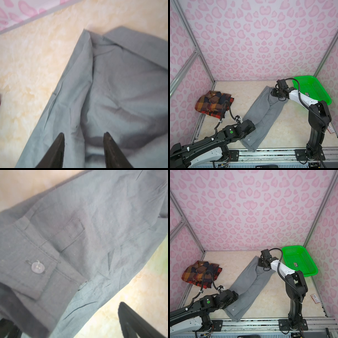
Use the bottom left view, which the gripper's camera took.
The range from the camera to the spot at pixel <58, 189> is 5.6 in.
In this image, the depth of the spot at pixel <150, 309> is roughly 15.5 in.
Of the spot at pixel <46, 191> and the spot at pixel <107, 213>, the shallower in depth is the spot at pixel <46, 191>.
The depth of the spot at pixel <164, 183> is 10.6 in.
Between the spot at pixel <123, 204> and the spot at pixel <108, 186>, the one lying at greater depth is the spot at pixel <123, 204>.
A straight line from the spot at pixel <164, 183> to the spot at pixel <107, 213> would be 7.9 in long.
